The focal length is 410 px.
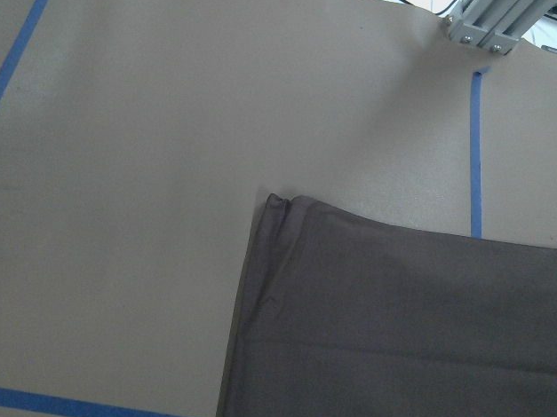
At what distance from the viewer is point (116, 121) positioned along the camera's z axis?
325 mm

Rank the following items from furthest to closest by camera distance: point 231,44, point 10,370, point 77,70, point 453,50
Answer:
point 453,50, point 231,44, point 77,70, point 10,370

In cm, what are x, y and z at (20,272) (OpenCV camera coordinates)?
(-17.3, 4.3, 27.7)

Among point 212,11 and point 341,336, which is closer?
point 341,336

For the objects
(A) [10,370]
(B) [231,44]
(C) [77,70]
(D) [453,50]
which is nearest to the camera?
(A) [10,370]

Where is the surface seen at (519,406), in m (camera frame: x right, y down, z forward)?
(0.181, 0.149, 0.307)

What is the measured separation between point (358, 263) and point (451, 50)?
9.80 inches

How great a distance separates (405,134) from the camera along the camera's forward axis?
1.220 feet

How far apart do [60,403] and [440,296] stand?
277 millimetres

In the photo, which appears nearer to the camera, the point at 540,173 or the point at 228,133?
the point at 228,133

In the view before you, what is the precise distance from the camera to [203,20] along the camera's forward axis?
0.37 meters

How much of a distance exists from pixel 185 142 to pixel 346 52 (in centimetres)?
17.8

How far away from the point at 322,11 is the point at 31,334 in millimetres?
365

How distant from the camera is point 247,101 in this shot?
35.3cm

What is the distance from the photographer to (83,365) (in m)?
0.27

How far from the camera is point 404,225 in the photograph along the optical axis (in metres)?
0.34

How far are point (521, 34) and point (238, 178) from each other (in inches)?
12.35

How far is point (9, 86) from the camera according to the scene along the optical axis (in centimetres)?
31.9

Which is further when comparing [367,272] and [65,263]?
[367,272]

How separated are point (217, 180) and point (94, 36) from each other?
163mm

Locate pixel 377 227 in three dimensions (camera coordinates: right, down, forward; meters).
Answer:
(0.081, 0.016, 0.337)

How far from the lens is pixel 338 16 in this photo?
403mm

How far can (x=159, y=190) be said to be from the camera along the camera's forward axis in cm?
31.4
